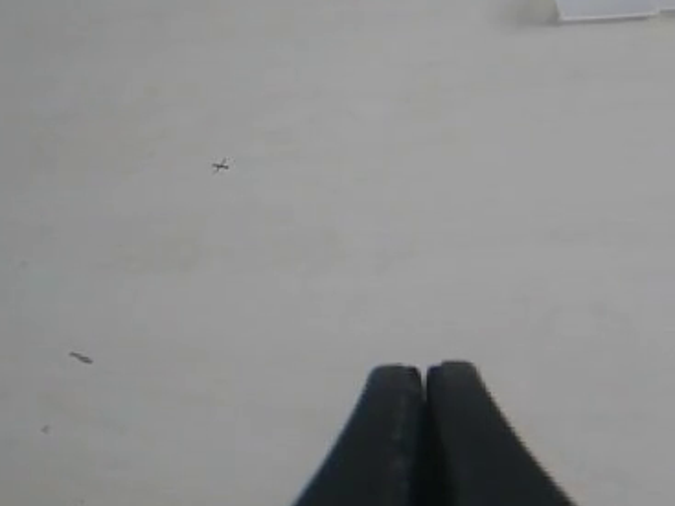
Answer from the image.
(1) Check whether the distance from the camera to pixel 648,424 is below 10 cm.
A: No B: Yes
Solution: A
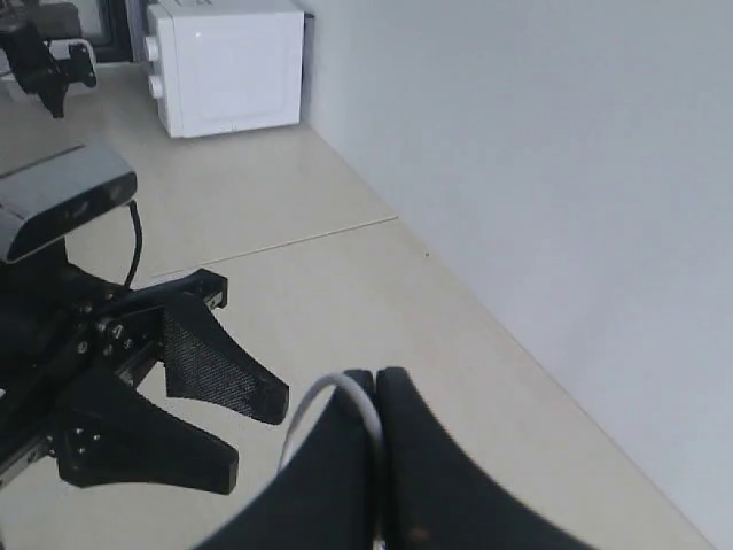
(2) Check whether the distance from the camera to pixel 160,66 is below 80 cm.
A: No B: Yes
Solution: A
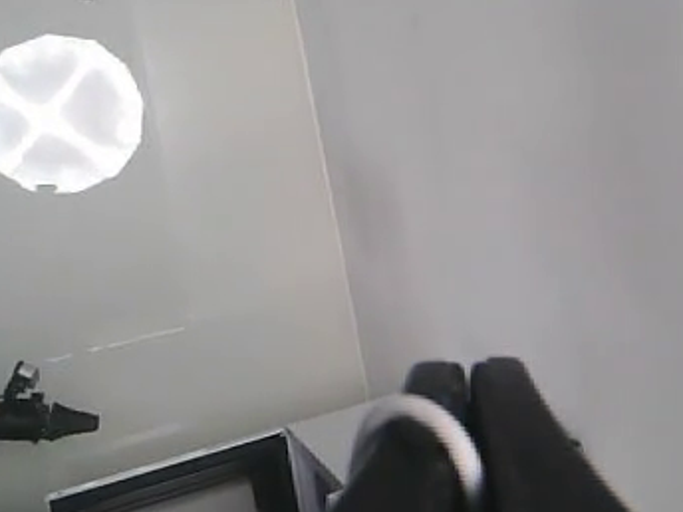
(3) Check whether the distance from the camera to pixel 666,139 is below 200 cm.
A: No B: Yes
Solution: B
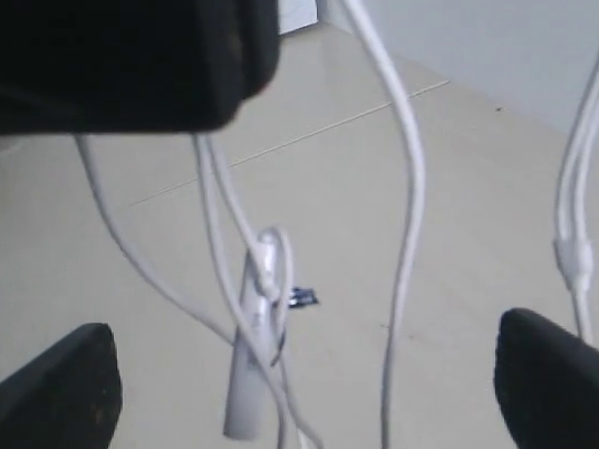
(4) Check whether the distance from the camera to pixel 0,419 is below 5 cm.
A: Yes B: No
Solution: B
